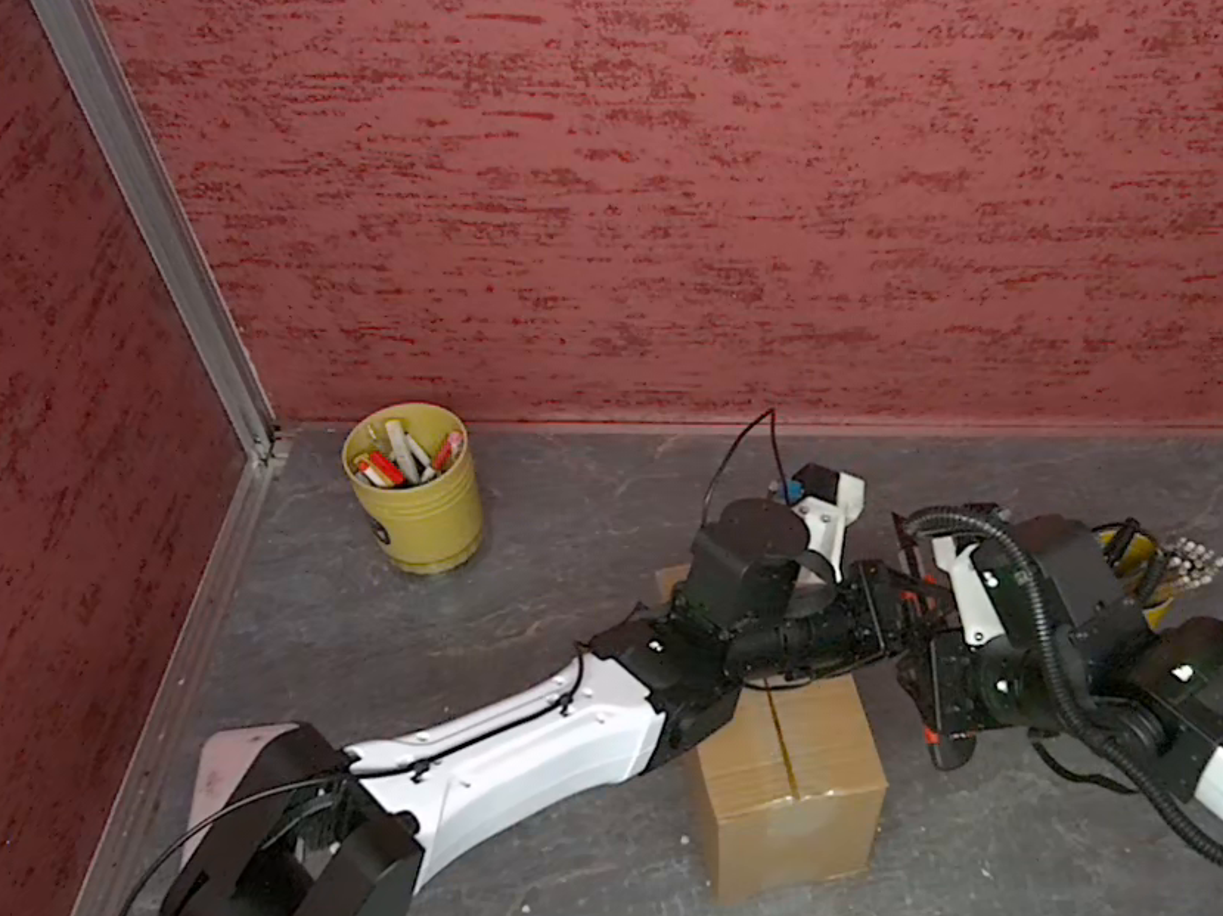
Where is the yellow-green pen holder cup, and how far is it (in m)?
(428, 518), 1.002 m
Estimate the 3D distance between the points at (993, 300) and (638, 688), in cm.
68.7
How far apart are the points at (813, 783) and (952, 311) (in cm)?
56.9
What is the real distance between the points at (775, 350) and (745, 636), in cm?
57.7
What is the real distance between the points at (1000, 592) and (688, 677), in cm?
18.9
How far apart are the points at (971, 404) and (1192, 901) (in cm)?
58.5
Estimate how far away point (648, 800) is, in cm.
95.2
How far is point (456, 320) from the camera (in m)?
1.142
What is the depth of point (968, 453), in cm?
122.8
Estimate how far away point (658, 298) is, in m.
1.116
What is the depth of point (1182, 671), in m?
0.531
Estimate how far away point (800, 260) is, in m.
1.077
